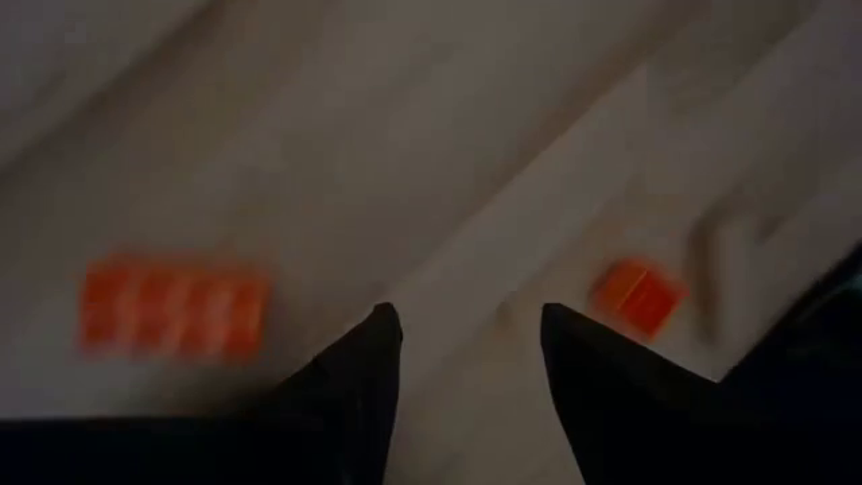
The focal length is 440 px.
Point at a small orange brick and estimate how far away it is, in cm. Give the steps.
Position in the image: (636, 288)
Edges: (604, 274), (665, 320)
Size in pixels = √((665 − 604)² + (320 − 274)²) = 76 px
Actual size ≈ 3.9 cm
Distance from the camera = focal length × actual size / size in pixels = 440 × 3.9 / 76 = 22.6 cm
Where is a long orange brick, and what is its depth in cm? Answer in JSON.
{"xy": [170, 309], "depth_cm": 16.9}
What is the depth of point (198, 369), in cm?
19.7
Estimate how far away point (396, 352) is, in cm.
9.7
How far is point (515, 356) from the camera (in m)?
0.237
